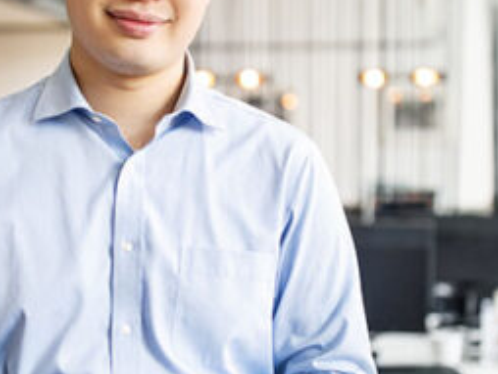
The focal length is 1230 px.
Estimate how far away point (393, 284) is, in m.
4.246
